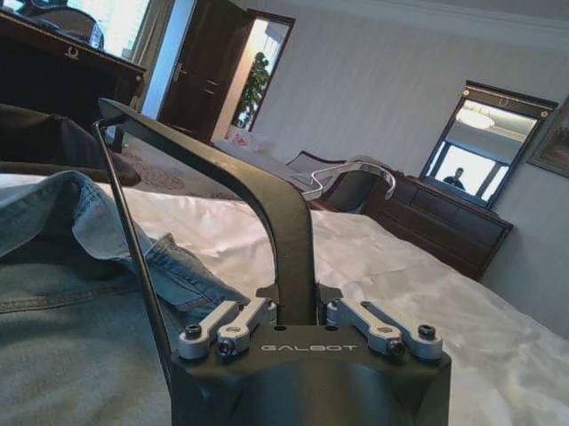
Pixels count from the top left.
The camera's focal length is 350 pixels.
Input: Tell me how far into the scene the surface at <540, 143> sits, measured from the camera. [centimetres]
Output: 285.7 cm.
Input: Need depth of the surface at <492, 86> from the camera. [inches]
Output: Looks like 120.1 in.
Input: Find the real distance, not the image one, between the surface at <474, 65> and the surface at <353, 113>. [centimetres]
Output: I'd say 122.0 cm.
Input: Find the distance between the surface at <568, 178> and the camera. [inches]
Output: It's 108.3 in away.
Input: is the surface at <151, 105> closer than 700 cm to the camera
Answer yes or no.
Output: yes
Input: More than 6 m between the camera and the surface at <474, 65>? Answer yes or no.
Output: no
